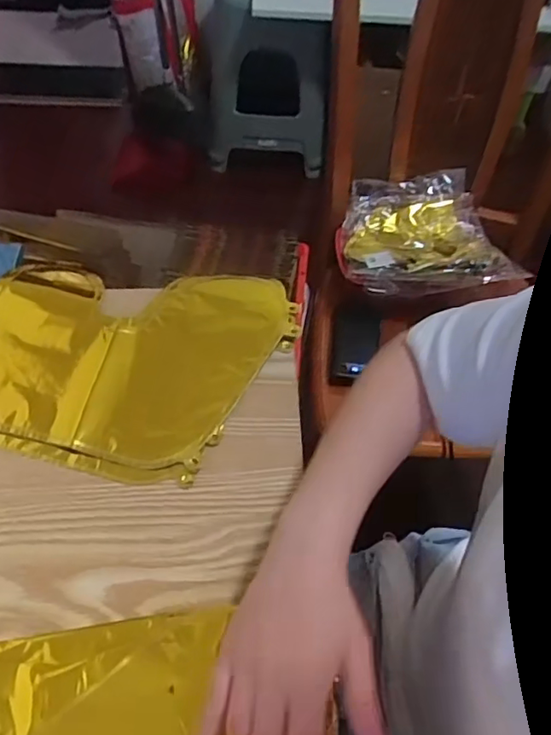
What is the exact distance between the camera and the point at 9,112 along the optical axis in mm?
2368

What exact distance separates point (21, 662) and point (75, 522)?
97 mm

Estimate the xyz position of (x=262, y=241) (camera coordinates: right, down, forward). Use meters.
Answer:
(-0.023, -0.222, 1.037)

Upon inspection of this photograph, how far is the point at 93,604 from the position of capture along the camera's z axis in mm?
405

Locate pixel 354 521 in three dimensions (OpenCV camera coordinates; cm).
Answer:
(5.3, 10.3, 39.3)

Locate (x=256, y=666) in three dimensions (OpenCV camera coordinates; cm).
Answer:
(-1.1, 17.2, 33.9)

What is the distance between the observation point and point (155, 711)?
36.6 centimetres

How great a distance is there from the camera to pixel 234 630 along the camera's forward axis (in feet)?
1.158

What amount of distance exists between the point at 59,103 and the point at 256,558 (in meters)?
2.427

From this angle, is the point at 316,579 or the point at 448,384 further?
the point at 448,384

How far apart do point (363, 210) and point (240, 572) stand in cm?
83.6

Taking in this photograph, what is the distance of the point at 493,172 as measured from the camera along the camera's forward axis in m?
1.195

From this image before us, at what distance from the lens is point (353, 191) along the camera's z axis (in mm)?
1090

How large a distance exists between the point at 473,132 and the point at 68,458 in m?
1.047

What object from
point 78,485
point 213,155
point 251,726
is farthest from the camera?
point 213,155

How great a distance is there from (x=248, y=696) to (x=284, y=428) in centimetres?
21.4

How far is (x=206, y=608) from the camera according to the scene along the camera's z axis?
40.5 cm

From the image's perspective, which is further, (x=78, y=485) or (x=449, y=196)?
(x=449, y=196)

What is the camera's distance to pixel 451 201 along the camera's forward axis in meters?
1.122

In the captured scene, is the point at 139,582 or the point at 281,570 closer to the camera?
the point at 281,570

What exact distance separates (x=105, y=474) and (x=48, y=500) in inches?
1.79

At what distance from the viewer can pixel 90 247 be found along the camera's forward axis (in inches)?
30.15

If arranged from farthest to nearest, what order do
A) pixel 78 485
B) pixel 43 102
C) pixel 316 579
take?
pixel 43 102 → pixel 78 485 → pixel 316 579
